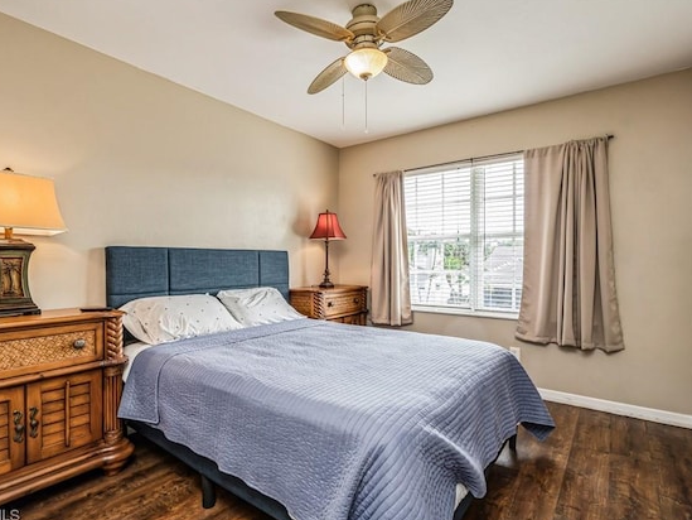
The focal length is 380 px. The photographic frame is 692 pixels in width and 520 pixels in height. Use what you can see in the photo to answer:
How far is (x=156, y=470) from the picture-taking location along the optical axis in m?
2.20

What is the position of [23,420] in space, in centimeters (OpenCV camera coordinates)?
(-158, 79, 184)

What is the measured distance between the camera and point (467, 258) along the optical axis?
3923 mm

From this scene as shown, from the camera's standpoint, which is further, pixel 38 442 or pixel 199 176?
pixel 199 176

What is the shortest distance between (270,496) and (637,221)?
323cm

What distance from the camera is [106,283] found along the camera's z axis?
2.58 meters

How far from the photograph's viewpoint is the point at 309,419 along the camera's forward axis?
1.38 meters

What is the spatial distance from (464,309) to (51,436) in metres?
3.38

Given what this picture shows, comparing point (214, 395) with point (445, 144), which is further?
point (445, 144)

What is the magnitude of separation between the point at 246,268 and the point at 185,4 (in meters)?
2.04

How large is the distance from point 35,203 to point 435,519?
234 centimetres

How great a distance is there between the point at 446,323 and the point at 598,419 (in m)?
1.45

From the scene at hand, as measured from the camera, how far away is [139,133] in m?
2.81

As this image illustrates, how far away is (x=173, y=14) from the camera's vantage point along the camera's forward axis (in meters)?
2.18

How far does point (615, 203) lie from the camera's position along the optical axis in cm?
312

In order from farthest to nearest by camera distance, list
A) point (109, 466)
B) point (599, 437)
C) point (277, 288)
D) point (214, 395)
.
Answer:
point (277, 288), point (599, 437), point (109, 466), point (214, 395)

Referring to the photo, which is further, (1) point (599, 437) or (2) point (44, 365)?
(1) point (599, 437)

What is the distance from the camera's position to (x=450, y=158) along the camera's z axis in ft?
13.0

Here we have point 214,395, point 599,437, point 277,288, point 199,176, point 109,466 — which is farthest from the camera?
point 277,288

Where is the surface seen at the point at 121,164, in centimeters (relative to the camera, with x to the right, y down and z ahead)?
(-160, -68, 271)

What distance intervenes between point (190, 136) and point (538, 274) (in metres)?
3.19

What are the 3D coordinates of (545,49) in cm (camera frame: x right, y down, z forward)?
(132, -139, 258)

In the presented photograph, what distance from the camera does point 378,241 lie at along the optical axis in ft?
14.2
